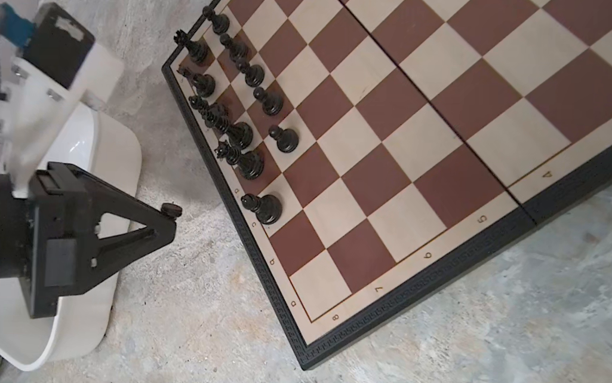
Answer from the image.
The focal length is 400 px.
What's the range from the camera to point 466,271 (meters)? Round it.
Looks like 0.23 meters.
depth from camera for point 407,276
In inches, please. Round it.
It's 9 inches away.
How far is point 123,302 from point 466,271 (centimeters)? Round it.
It comes to 29 centimeters.
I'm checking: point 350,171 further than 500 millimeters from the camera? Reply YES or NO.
NO
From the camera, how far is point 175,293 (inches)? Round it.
I'd say 13 inches.
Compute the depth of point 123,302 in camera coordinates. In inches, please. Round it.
14 inches or so.
